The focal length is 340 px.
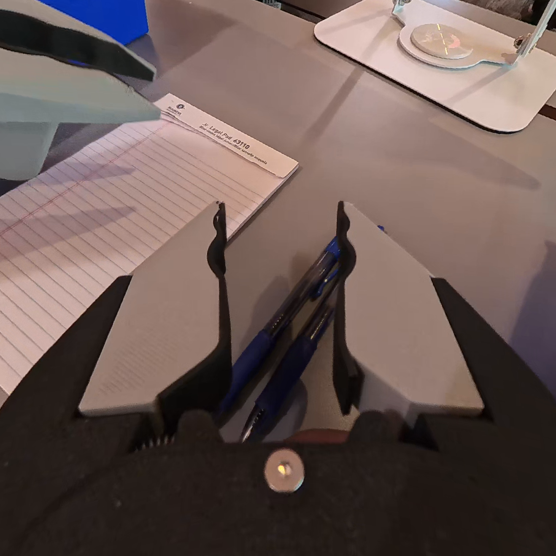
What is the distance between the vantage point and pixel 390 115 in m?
0.27

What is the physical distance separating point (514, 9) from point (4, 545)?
300.6 cm

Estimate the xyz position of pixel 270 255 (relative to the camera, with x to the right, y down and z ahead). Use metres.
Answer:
(-0.005, -0.016, 0.205)

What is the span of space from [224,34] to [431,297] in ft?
1.16

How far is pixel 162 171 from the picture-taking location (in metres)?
0.23

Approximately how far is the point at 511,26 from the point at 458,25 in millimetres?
71

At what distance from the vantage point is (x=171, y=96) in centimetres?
26.3

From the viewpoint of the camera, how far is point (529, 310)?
19.9cm

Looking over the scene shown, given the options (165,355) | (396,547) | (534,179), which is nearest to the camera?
(396,547)

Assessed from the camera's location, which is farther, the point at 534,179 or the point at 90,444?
the point at 534,179

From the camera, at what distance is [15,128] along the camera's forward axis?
0.432 ft

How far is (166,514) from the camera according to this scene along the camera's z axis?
0.05 meters

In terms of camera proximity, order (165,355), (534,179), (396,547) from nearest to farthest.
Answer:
(396,547), (165,355), (534,179)

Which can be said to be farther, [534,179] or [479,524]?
[534,179]

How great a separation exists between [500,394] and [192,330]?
6.3 cm

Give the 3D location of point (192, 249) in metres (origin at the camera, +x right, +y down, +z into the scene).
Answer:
(-0.026, -0.010, 0.103)

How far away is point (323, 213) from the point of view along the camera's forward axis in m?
0.22

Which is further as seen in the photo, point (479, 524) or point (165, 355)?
point (165, 355)

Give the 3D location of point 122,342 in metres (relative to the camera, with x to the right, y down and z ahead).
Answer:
(-0.034, 0.013, 0.077)

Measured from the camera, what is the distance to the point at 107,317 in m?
0.08

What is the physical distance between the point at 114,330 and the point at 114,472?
0.03 meters

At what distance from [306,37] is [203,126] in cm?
17.3

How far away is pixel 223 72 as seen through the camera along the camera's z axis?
285 mm
